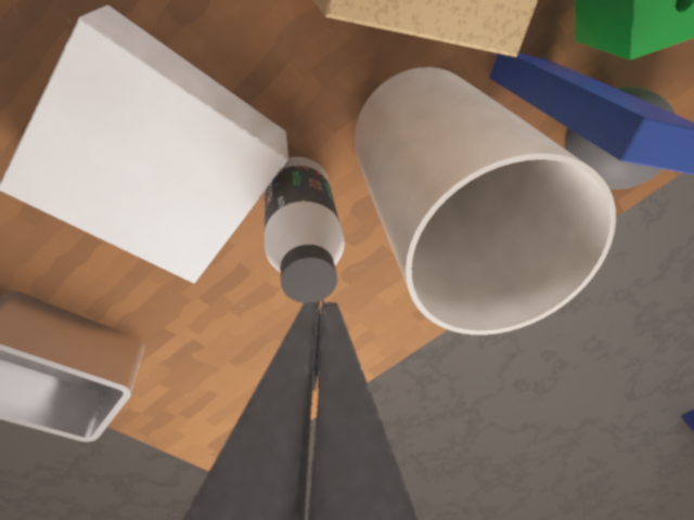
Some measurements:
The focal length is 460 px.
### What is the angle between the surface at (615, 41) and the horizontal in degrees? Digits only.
90

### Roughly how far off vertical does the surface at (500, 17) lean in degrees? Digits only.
90

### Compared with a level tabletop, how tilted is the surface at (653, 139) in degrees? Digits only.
0

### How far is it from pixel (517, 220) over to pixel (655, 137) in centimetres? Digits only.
9

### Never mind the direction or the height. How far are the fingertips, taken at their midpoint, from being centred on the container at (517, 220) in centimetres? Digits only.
9

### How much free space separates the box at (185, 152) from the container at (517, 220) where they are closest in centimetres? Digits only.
5

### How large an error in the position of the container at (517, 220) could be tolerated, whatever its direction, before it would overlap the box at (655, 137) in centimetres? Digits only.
1

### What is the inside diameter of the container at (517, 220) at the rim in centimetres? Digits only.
9

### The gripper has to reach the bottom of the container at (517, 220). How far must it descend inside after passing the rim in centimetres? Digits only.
15

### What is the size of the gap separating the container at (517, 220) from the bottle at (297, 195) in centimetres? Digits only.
2

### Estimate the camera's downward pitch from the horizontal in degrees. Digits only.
54

